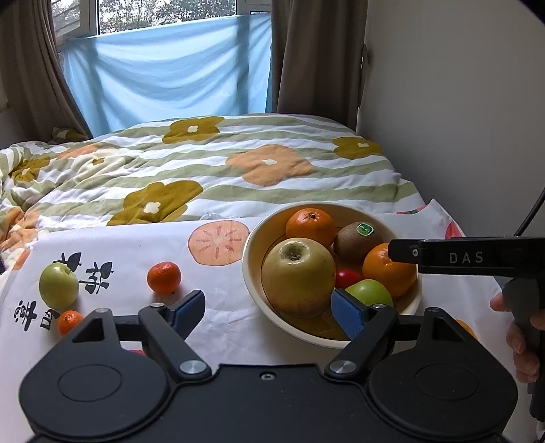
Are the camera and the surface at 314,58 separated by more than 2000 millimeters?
no
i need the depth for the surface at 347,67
About 1151 millimeters from the camera.
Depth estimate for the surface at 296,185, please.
About 758 millimeters from the camera.
